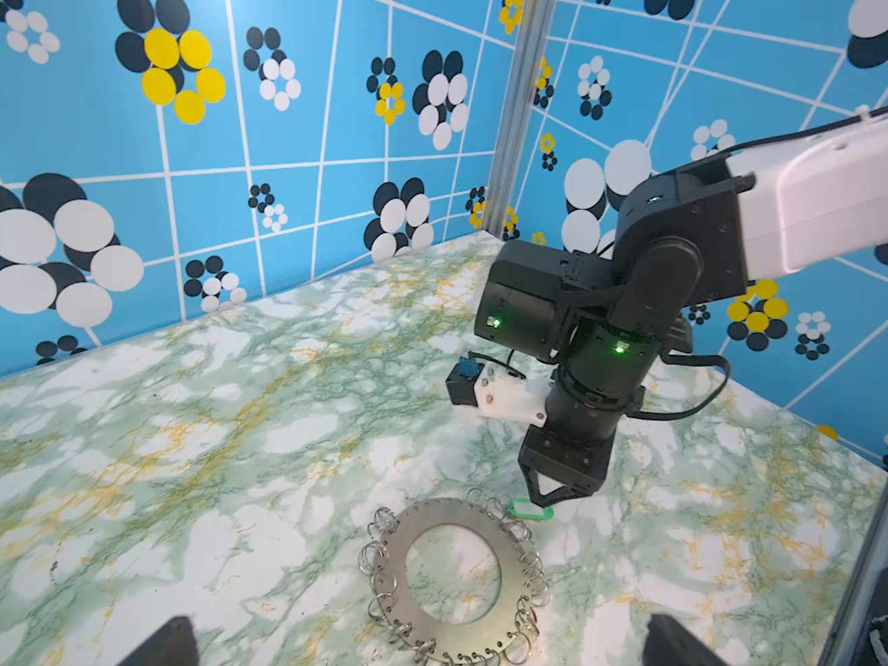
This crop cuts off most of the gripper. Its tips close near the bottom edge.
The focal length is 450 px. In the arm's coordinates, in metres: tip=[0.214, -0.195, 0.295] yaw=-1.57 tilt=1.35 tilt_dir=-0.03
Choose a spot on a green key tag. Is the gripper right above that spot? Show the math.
Green key tag: at (521, 509)
Going straight down, the gripper lands: below the picture
Offset right in the picture ≈ 0.146 m
Offset up in the picture ≈ 0.235 m
Picture right, in the arm's axes = (cos(yaw), sin(yaw)) = (cos(-1.57), sin(-1.57)) = (0.001, -1.000)
Picture up, in the arm's axes = (-sin(yaw), cos(yaw)) = (1.000, 0.001)
Move = offset right · picture right + offset up · picture up = 0.146 · (0.001, -1.000) + 0.235 · (1.000, 0.001) = (0.235, -0.146) m
Goal = tip + move = (0.214, -0.195) + (0.235, -0.146) = (0.449, -0.341) m
Distance to move = √(0.235² + (-0.146)²) = 0.277 m
Lined up (within 0.02 m)? 0.277 ≥ 0.02, so no
